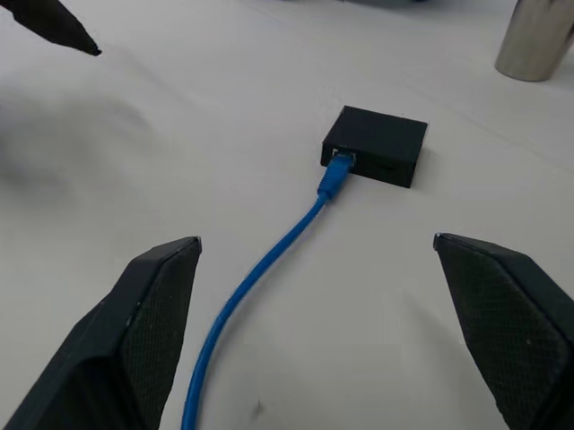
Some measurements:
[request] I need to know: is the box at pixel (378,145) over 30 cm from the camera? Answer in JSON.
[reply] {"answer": false}
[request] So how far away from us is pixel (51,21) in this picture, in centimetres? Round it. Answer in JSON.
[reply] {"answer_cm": 21}
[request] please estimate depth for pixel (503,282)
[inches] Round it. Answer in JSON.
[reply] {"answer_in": 3}
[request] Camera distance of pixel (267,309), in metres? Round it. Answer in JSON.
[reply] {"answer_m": 0.16}
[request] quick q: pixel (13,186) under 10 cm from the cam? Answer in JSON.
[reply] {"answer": false}
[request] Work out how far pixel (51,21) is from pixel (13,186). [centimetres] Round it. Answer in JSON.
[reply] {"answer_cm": 10}
